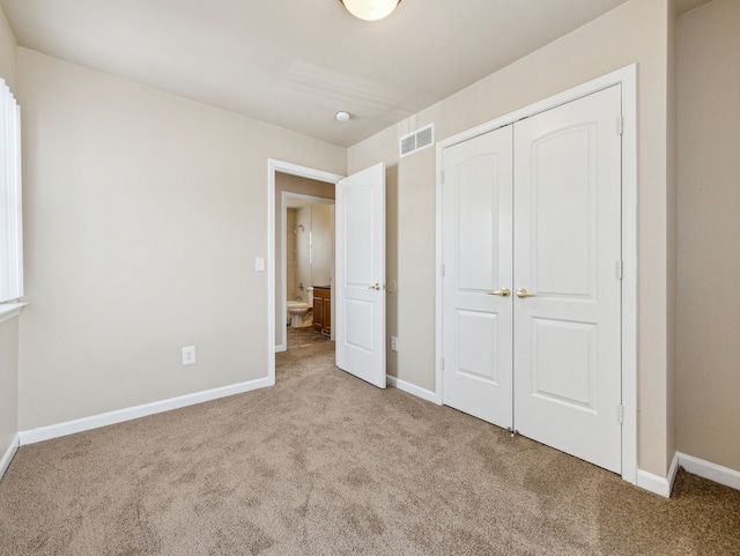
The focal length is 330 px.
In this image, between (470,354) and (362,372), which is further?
(362,372)

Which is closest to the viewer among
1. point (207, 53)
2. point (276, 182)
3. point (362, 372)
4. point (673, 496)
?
point (673, 496)

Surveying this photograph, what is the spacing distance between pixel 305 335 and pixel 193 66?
13.6 ft

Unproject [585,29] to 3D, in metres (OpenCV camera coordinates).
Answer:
(1.22, -1.40, 1.88)

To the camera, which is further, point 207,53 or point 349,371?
point 349,371

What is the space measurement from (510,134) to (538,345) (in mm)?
1395

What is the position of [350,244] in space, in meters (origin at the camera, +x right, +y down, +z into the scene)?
(-0.20, -0.35, 3.50)

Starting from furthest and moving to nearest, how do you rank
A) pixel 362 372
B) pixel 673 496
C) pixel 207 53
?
1. pixel 362 372
2. pixel 207 53
3. pixel 673 496

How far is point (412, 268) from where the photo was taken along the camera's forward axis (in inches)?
118

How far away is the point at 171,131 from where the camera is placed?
264cm

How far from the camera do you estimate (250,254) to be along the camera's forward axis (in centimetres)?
307

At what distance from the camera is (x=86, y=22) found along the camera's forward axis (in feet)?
6.07

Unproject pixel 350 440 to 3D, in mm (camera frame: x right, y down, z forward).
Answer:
(-124, 1056, 2160)

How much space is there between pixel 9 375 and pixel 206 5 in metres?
2.35

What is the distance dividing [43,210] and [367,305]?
97.6 inches

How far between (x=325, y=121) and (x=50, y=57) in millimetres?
1901

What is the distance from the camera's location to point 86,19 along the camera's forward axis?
1825 mm

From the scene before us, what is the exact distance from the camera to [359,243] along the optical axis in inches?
133

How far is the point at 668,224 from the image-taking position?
164 centimetres

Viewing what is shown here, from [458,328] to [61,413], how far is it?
281cm

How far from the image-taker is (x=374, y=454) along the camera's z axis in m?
1.99

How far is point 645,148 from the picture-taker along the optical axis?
1663 mm
